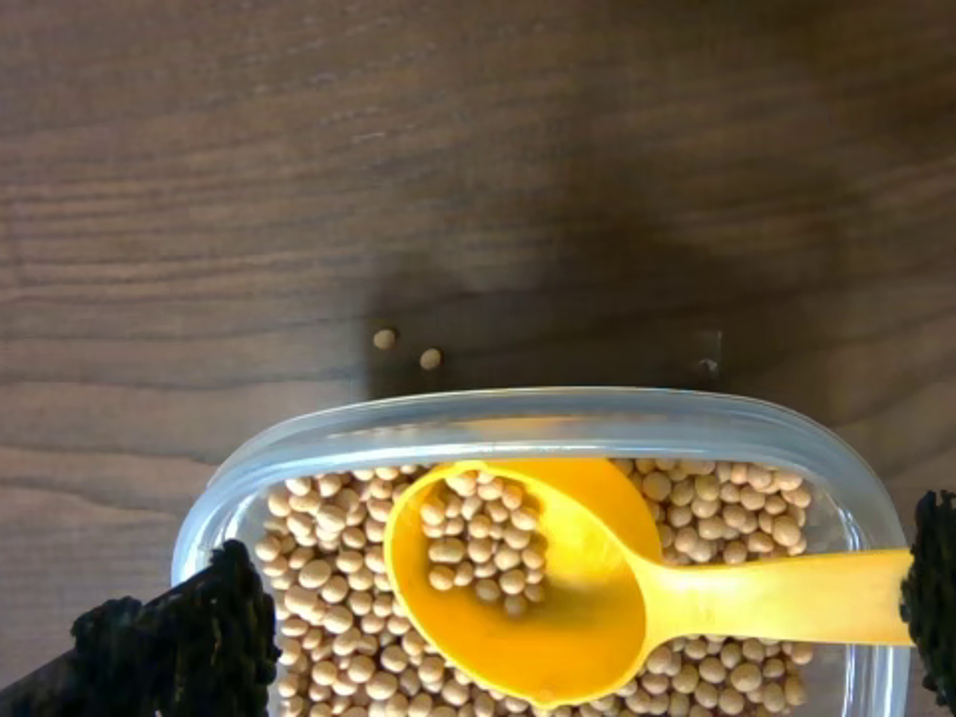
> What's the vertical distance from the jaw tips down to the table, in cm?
11.1 cm
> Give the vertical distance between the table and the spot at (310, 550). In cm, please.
5.2 cm
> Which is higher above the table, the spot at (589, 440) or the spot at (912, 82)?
the spot at (589, 440)
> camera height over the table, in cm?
19.4 cm
